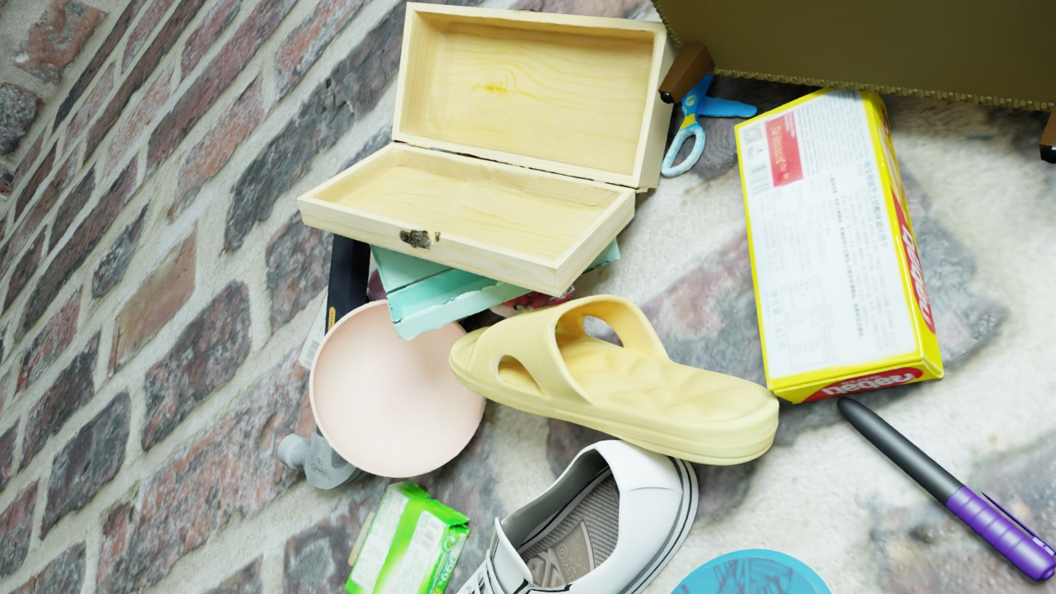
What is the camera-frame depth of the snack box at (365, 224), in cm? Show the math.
Edge pixels: (426, 150), (326, 335)
Physical span across the view ≈ 23.4 cm
Span in pixels = √((426 − 326)² + (335 − 150)²) = 210 px
Focal length ≈ 760 px
Distance = focal length × physical span / span in pixels = 760 × 23.4 / 210 = 84.7 cm
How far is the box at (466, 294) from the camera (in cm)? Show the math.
Edge pixels: (373, 262), (620, 256)
Physical span across the view ≈ 20.6 cm
Span in pixels = √((620 − 373)² + (262 − 256)²) = 247 px
Distance = focal length × physical span / span in pixels = 760 × 20.6 / 247 = 63.4 cm
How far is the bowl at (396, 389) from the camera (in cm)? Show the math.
Edge pixels: (384, 301), (384, 477)
Physical span across the view ≈ 15.6 cm
Span in pixels = 477 − 301 = 176 px
Distance = focal length × physical span / span in pixels = 760 × 15.6 / 176 = 67.4 cm
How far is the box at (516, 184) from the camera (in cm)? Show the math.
Edge pixels: (304, 222), (664, 29)
Physical span across the view ≈ 33.4 cm
Span in pixels = √((664 − 304)² + (222 − 29)²) = 408 px
Distance = focal length × physical span / span in pixels = 760 × 33.4 / 408 = 62.2 cm
